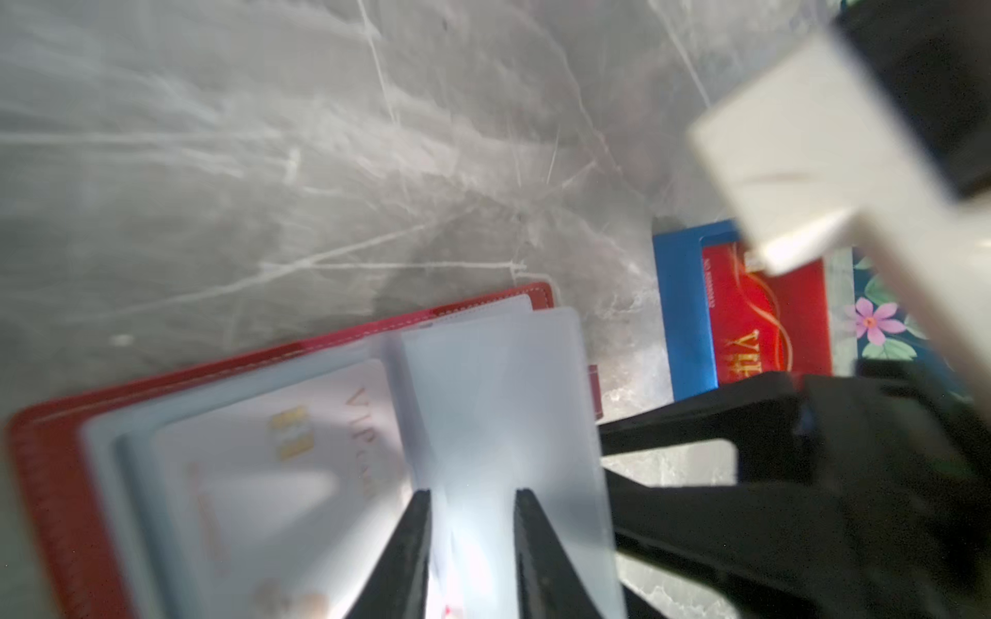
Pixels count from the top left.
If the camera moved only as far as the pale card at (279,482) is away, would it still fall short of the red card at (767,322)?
yes
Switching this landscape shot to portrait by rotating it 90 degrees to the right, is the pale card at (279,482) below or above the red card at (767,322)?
above
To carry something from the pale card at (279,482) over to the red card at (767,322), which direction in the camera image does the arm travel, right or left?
right
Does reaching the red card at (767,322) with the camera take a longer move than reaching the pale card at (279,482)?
yes
